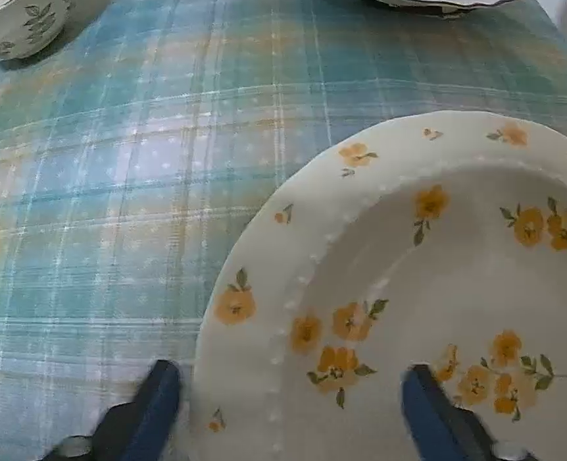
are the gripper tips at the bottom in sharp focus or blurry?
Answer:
they look blurry.
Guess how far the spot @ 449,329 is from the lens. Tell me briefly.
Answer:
13.3 cm or so.
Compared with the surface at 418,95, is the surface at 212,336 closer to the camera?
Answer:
Yes
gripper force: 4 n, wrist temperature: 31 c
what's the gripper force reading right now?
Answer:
it's 4 n
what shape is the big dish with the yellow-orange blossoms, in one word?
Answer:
round
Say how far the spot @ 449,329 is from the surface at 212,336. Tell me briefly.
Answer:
Roughly 8.2 cm in a straight line.
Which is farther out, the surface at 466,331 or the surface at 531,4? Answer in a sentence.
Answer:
The farther one is the surface at 531,4.
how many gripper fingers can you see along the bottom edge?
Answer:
there are two gripper fingers in view.
